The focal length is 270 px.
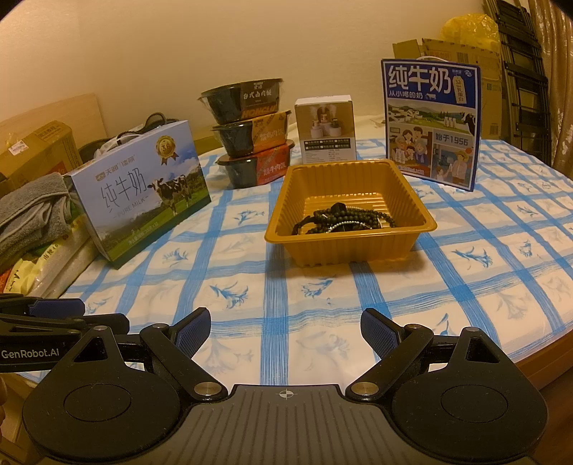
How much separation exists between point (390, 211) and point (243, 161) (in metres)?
0.34

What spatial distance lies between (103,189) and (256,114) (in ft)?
1.19

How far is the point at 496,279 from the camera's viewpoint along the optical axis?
271 mm

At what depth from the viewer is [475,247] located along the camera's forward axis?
0.33m

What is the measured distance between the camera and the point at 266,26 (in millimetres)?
985

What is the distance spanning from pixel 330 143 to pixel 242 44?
950 millimetres

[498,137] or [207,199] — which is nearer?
[207,199]

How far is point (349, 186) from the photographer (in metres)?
0.51

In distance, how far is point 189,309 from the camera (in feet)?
1.05

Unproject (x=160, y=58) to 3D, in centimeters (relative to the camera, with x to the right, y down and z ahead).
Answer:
(-66.1, -100.0, 103.5)

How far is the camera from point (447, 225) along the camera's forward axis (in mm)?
387

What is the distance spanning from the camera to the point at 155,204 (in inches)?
18.98

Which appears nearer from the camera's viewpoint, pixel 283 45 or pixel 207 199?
pixel 207 199

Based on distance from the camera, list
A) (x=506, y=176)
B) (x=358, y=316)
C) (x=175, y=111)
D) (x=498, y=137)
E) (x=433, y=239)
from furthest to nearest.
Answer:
(x=175, y=111) > (x=498, y=137) > (x=506, y=176) > (x=433, y=239) > (x=358, y=316)

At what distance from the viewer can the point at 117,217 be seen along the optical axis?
41.7 cm

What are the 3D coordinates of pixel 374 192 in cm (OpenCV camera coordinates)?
(17.6, -11.0, 50.8)

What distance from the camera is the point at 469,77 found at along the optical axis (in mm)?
349

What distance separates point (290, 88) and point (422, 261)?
3.943 ft

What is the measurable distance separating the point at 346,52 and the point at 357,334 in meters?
1.37

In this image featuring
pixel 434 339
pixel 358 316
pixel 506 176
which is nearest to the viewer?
pixel 434 339

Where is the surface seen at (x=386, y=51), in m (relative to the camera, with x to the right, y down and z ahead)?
(0.520, -1.018, 1.044)

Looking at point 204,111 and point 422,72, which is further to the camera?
point 204,111

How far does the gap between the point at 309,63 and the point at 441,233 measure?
117.0cm
